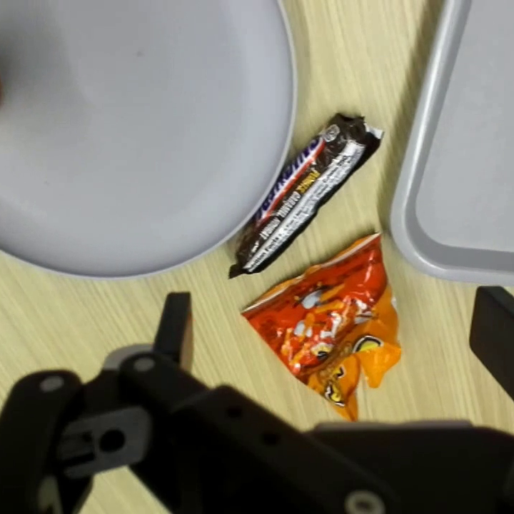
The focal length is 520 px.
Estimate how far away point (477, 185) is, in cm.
35.5
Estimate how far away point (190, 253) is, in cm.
37.6
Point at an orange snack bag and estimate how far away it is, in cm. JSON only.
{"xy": [323, 316], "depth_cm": 36.6}
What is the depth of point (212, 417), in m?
0.088
